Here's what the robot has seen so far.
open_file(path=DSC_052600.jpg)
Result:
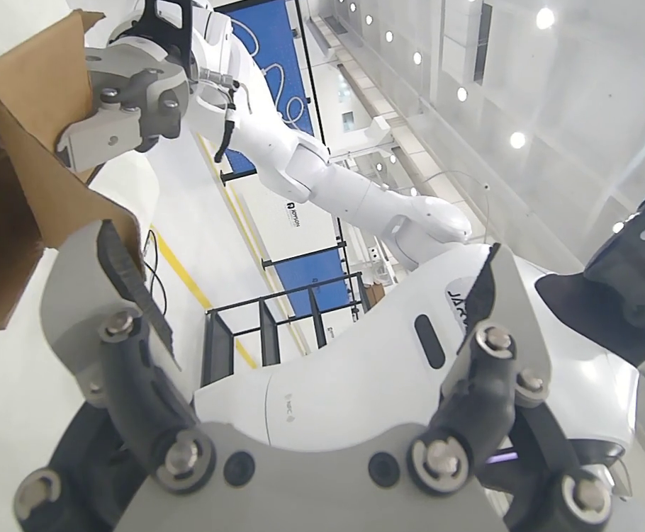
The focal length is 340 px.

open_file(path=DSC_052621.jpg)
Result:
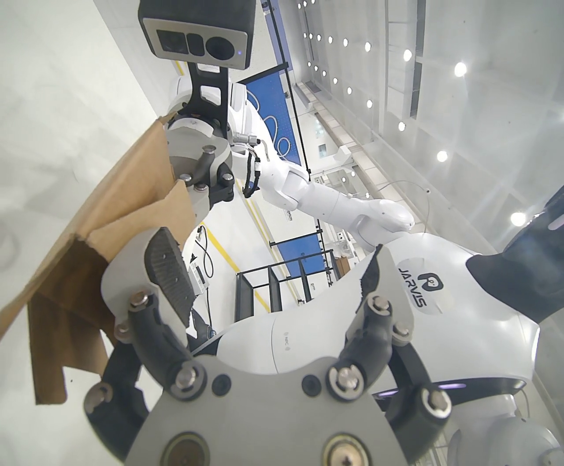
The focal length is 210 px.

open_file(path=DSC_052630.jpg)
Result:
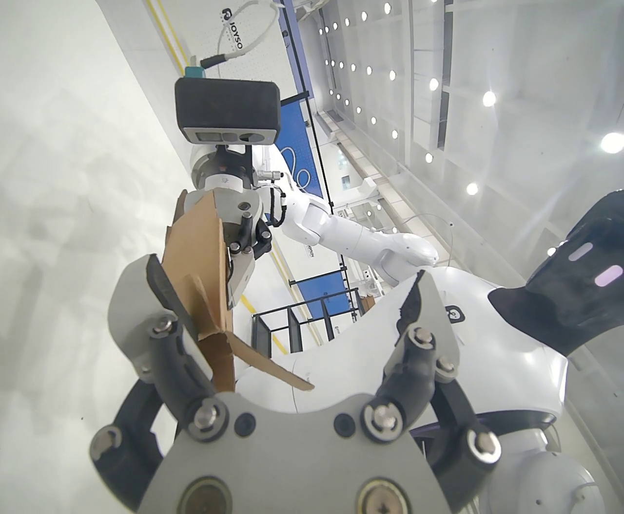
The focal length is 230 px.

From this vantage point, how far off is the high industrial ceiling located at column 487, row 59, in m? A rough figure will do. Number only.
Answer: 2.9
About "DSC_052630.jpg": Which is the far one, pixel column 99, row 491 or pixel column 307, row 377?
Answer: pixel column 307, row 377
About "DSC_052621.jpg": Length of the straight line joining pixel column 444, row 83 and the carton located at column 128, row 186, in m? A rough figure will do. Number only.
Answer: 4.9
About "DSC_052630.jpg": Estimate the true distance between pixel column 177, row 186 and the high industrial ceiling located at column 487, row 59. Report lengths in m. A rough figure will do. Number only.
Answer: 4.5
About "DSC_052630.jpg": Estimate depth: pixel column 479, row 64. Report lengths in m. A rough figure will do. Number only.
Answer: 3.0
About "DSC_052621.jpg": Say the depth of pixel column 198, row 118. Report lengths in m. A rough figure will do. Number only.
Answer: 0.2
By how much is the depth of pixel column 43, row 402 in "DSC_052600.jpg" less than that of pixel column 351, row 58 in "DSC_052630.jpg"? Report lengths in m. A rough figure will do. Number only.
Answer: 5.1
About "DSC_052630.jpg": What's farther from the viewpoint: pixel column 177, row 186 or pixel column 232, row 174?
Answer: pixel column 177, row 186
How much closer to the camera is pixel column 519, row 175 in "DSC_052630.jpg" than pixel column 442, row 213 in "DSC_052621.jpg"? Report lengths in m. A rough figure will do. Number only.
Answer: 1.0
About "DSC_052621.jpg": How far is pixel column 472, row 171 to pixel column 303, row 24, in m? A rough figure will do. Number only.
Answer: 5.4
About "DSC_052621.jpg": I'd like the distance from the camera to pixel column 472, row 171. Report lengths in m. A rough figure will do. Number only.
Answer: 3.3
